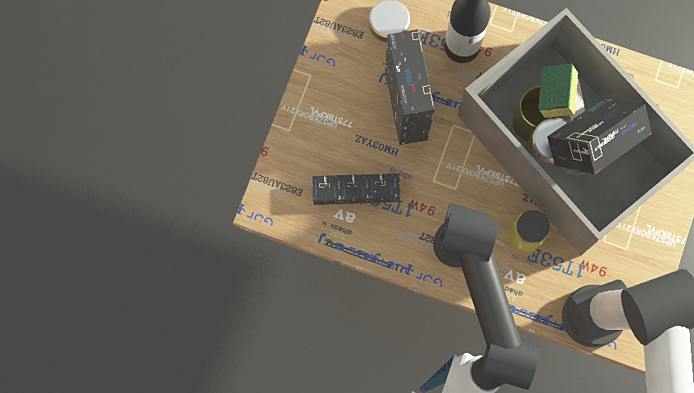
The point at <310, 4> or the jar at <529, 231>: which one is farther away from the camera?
the point at <310, 4>
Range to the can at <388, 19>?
approx. 2.30 m
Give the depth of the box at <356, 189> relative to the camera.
approx. 2.22 m
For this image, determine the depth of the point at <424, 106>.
approx. 2.08 m
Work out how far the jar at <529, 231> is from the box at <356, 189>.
approx. 0.35 m
